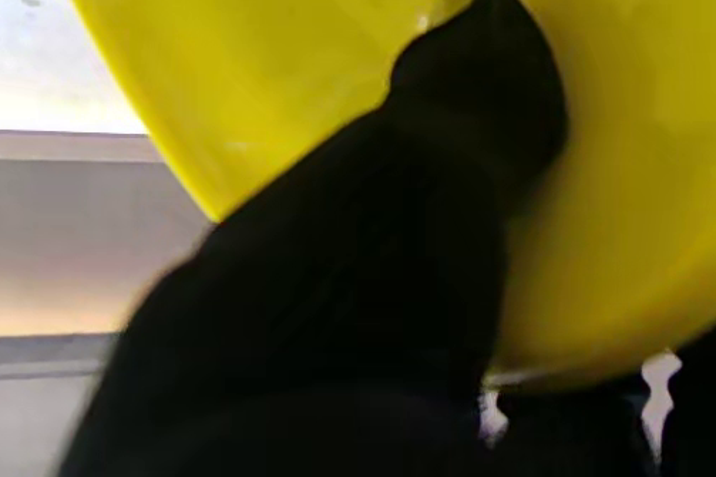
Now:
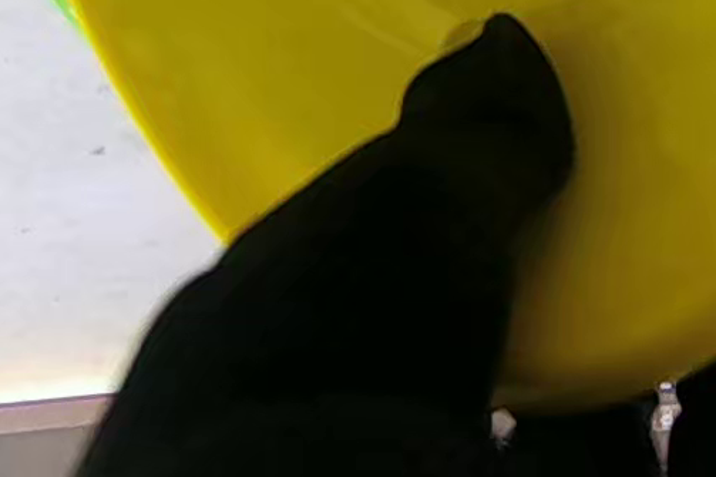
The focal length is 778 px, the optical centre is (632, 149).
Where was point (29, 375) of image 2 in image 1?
[109, 108]
